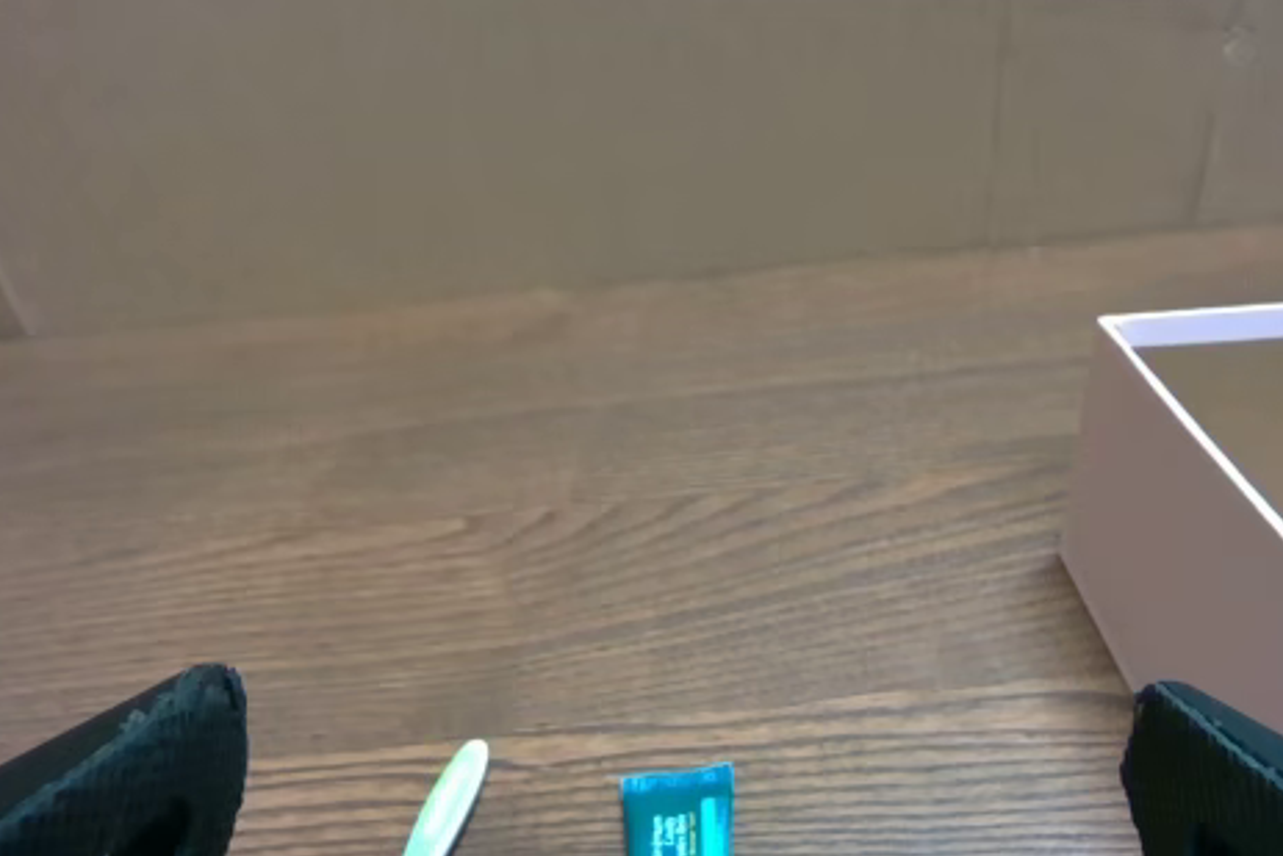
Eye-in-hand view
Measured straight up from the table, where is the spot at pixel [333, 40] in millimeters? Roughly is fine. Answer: 172mm
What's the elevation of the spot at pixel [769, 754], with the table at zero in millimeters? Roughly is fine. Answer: 0mm
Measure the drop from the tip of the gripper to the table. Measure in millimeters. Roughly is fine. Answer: 166mm
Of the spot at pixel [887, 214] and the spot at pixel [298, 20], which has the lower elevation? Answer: the spot at pixel [887, 214]
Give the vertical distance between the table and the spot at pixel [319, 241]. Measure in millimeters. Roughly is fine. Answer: 50mm
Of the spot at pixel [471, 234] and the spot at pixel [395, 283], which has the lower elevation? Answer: the spot at pixel [395, 283]
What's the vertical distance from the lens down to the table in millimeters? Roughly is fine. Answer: 243mm
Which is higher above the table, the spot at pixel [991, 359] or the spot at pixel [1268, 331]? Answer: the spot at pixel [1268, 331]
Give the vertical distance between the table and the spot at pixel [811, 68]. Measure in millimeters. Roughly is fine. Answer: 130mm
